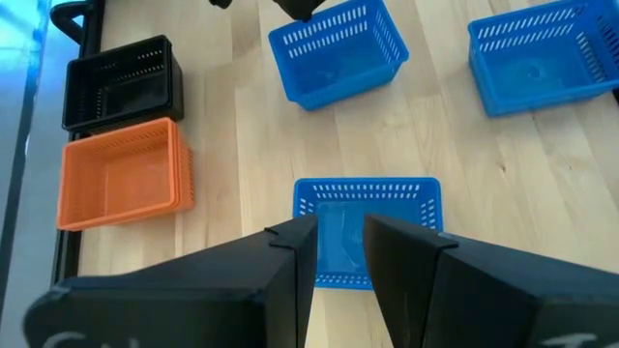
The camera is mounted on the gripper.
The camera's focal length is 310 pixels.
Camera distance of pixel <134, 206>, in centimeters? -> It's about 42.7 centimeters away.
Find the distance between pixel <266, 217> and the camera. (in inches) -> The camera is 16.1 inches from pixel <266, 217>.
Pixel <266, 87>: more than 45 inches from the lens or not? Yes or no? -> No
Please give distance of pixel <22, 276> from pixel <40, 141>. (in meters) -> Estimated: 0.743 meters.
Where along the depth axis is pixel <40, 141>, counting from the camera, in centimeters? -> Close to 172.2 centimeters.
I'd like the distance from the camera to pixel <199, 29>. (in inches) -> About 20.8 inches.
